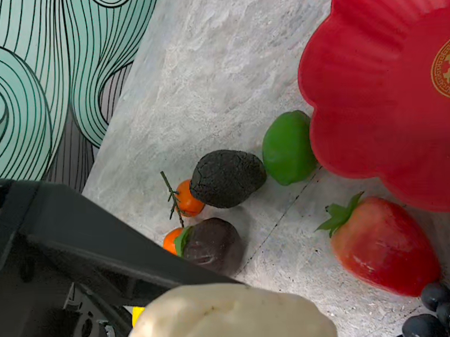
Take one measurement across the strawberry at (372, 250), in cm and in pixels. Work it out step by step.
Actual size ≈ 5.5 cm
Opposite edges: (347, 270), (414, 219)
Size in the image = √((414 − 347)² + (270 − 219)²) = 84 px
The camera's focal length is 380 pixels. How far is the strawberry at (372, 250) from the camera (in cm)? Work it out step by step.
Depth = focal length × actual size ÷ size in the image = 380 × 5.5 ÷ 84 = 24.9 cm
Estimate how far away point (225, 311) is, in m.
0.09
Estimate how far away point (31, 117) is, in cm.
65.7
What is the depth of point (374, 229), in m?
0.26
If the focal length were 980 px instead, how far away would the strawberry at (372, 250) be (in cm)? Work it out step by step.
Depth = focal length × actual size ÷ size in the image = 980 × 5.5 ÷ 84 = 64.2 cm
